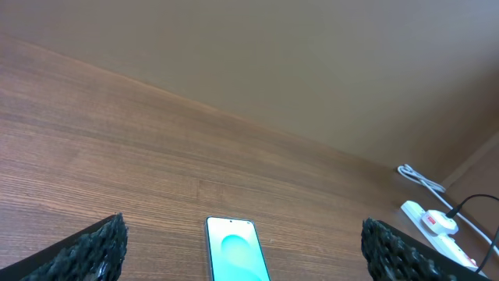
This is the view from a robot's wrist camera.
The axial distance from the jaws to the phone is 13 centimetres.
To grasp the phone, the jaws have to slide left.
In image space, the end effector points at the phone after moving down.
